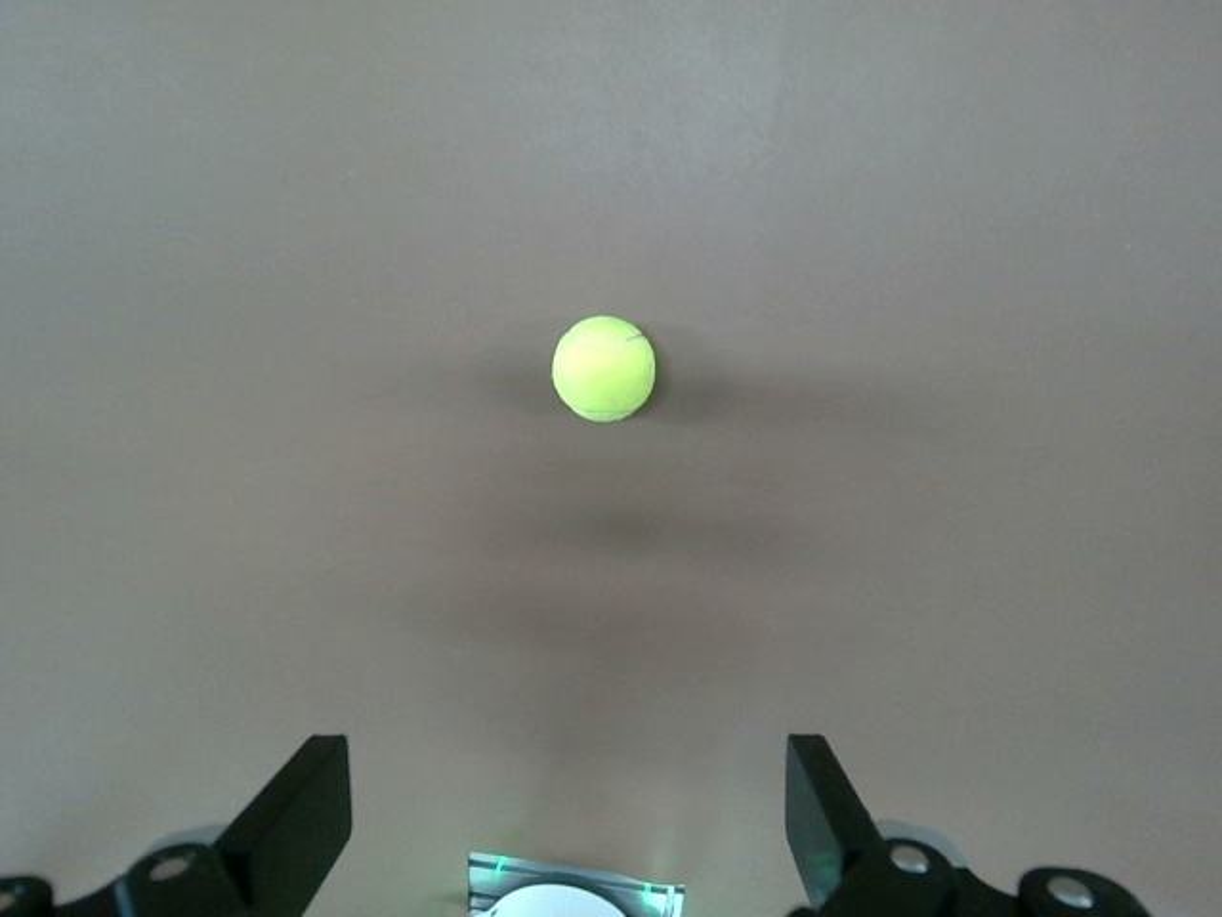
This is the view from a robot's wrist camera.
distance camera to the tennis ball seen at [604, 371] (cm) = 45.6
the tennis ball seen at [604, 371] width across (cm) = 6.4
